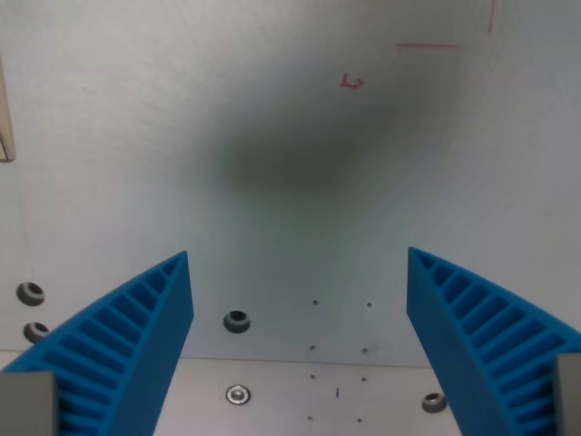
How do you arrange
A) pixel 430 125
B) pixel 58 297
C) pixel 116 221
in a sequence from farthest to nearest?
1. pixel 58 297
2. pixel 116 221
3. pixel 430 125

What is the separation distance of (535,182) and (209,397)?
0.838 feet

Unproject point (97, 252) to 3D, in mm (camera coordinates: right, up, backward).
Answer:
(-121, -13, -345)

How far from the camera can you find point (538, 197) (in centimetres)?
33.1

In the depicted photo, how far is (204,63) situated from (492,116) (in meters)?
0.162

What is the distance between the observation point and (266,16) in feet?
0.952

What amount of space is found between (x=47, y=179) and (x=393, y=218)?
0.207 m

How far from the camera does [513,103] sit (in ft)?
1.013

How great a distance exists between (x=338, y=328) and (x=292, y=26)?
0.626 ft

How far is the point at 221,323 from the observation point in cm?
36.6

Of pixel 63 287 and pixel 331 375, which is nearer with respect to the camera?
pixel 63 287

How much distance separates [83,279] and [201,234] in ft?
0.274

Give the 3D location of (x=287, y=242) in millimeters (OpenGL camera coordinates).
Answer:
(-3, -7, -342)

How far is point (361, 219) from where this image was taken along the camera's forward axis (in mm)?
336

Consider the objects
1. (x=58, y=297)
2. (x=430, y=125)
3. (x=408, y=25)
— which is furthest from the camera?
(x=58, y=297)

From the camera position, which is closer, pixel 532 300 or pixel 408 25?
pixel 408 25

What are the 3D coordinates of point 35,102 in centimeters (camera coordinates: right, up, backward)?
(-14.2, 7.1, -30.8)

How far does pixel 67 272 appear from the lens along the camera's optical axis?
1.151ft

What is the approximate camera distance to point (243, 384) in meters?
0.384

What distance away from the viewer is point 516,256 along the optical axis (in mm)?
347

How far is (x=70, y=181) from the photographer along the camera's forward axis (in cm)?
32.6

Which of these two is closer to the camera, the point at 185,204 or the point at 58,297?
the point at 185,204

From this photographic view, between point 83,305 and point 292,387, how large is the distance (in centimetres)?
15.0
